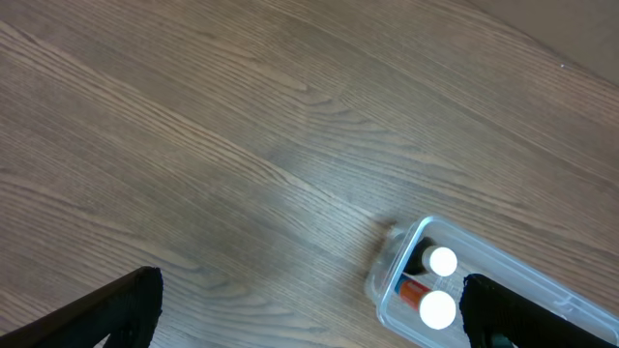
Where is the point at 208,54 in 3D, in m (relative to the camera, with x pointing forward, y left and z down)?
(0.435, 0.142, -0.167)

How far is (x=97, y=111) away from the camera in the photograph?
40.8cm

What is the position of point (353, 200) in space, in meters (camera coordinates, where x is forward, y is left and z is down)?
(0.436, -0.059, 0.036)

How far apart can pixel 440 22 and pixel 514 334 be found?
520 mm

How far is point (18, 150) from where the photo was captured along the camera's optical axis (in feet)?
1.284

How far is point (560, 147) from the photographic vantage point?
486 millimetres

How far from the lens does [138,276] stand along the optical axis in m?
0.084

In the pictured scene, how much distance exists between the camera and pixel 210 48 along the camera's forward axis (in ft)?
1.432

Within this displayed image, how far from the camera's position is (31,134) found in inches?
15.57

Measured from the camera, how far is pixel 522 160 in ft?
1.560

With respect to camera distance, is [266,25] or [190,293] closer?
[190,293]

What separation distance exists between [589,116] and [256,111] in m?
0.526

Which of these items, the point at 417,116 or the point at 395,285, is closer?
the point at 395,285

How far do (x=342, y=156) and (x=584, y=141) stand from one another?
39.3 cm

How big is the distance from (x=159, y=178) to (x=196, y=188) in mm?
50

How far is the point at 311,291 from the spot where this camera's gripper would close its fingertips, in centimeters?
34.1

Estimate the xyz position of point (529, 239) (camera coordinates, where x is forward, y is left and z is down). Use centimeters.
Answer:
(46.2, -32.5, 9.6)

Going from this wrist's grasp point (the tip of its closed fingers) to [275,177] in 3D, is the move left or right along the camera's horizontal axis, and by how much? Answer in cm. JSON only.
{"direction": "left", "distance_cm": 4.7}

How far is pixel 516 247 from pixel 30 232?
653mm

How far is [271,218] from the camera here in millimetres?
419

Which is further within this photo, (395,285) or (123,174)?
(123,174)

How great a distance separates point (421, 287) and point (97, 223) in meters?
0.392

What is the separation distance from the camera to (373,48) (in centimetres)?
46.7

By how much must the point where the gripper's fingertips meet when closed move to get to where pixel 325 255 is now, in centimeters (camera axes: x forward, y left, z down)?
(32.7, -2.1, 7.5)

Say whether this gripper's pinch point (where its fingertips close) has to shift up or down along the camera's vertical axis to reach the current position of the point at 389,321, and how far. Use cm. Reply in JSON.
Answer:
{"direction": "down", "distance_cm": 12.3}
